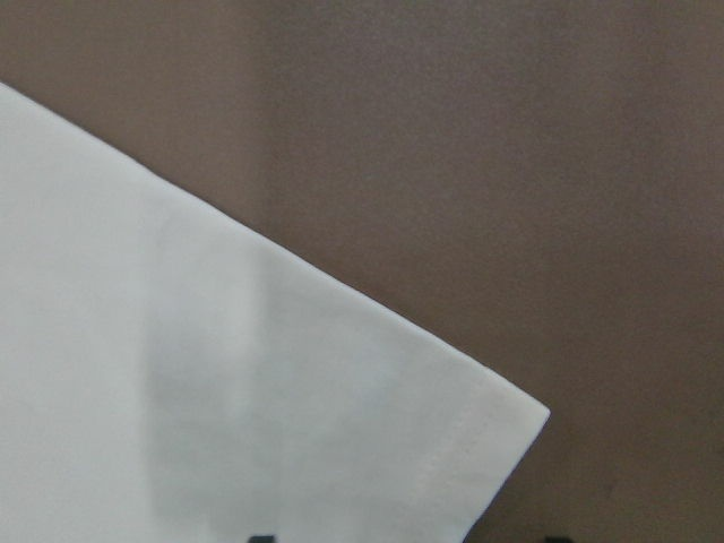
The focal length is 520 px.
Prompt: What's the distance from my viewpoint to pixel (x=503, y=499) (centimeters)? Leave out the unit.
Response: 14.5

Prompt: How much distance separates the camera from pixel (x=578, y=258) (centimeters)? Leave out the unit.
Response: 14.4

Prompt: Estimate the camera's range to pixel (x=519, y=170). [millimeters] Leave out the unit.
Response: 144

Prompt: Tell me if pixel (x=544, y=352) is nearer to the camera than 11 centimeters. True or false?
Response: false

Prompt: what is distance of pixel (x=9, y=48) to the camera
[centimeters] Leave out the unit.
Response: 15.1

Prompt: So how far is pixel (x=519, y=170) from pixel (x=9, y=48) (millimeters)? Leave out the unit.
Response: 150

